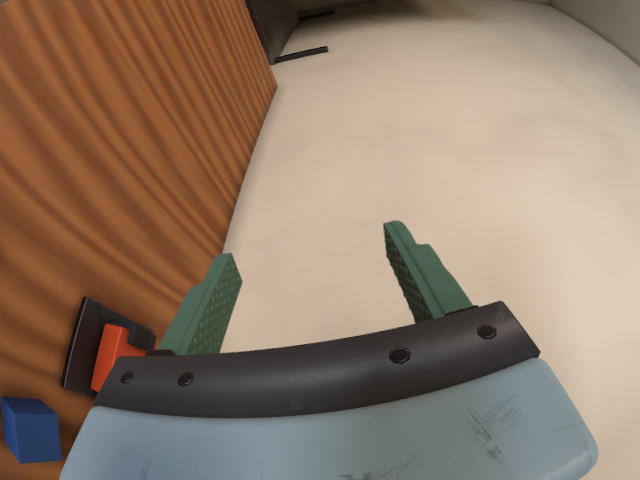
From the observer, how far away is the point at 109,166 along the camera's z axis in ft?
0.97

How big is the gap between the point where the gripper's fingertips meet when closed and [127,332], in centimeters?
24.8

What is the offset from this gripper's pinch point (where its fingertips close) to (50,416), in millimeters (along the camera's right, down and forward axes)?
(-236, 151, -11)

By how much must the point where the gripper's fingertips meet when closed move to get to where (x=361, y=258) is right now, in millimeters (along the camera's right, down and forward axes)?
(75, 23, 323)

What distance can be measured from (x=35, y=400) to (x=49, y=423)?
0.04 metres

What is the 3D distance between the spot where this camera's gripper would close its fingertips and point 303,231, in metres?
0.39

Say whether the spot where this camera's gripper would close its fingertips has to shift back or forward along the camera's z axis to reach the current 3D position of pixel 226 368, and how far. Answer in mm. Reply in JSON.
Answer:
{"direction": "back", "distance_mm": 91}

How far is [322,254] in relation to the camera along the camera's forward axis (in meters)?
0.50

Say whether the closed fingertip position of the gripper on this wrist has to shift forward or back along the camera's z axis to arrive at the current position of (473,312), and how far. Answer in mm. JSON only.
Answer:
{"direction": "back", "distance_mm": 91}

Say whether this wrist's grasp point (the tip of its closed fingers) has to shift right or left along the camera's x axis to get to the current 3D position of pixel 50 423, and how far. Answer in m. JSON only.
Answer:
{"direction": "left", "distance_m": 0.236}

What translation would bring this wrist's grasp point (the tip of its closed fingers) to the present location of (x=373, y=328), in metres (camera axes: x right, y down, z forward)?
(0.085, 0.123, 0.256)

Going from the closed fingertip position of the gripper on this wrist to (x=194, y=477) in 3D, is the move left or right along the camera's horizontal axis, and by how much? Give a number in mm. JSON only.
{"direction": "left", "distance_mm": 17}

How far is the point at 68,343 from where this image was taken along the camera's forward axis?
0.22m

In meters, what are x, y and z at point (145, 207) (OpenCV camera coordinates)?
(-0.252, -0.047, 0.363)

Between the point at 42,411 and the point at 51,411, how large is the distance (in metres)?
0.01

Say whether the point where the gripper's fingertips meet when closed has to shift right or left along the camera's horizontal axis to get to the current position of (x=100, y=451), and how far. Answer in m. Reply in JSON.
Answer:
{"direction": "left", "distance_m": 0.043}

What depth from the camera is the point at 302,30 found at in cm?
128.8

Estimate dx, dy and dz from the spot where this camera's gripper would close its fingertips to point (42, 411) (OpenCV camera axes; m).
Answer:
(-0.245, 0.147, -0.013)

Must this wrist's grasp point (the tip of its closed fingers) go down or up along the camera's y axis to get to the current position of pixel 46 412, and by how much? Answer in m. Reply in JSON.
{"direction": "down", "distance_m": 0.148}
